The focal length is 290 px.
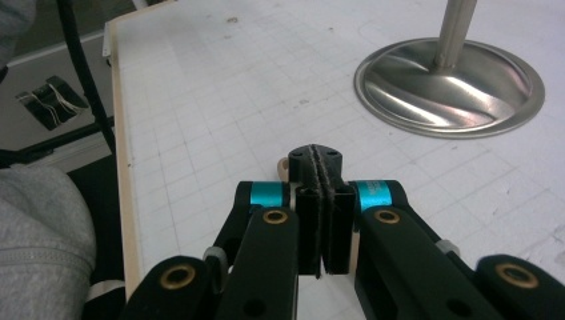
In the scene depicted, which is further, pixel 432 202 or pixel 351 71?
pixel 351 71

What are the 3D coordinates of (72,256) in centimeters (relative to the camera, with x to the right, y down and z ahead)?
(-17.8, 8.2, 24.4)

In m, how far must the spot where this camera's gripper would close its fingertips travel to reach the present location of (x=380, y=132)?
0.133

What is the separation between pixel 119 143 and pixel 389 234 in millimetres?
277

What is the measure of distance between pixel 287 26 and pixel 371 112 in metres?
0.210

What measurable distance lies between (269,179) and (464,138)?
14.2 cm

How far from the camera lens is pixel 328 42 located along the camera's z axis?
33.5 centimetres

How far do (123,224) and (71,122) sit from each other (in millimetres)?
1730

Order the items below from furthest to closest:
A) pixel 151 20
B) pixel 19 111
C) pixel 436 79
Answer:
pixel 19 111, pixel 151 20, pixel 436 79

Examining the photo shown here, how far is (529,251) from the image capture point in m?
0.149

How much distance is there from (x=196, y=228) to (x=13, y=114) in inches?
86.97

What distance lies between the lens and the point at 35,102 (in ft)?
5.019

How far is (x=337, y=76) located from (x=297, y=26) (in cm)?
13.7

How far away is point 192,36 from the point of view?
40.9 centimetres

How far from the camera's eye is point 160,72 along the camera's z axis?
0.351m

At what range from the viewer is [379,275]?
0.213 feet

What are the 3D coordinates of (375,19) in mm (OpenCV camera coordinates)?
(114, -172, 353)

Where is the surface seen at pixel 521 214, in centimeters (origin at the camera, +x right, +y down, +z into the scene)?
(13.6, 3.1, 16.3)

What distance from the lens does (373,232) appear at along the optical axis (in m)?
0.064

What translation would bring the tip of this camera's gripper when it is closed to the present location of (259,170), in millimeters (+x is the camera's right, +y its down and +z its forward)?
(-26, 1, 106)

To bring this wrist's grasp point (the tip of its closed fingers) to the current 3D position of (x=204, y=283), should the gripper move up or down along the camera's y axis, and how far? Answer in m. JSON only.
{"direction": "down", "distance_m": 0.016}

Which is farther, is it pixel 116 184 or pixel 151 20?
pixel 151 20

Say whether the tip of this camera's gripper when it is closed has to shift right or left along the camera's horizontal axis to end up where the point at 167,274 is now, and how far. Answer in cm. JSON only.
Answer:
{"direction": "left", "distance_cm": 3.1}

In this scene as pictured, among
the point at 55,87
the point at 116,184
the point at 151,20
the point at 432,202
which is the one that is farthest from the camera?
the point at 55,87

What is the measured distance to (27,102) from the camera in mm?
1524

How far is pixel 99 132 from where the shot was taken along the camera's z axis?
138.5cm

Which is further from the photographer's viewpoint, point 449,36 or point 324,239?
point 449,36
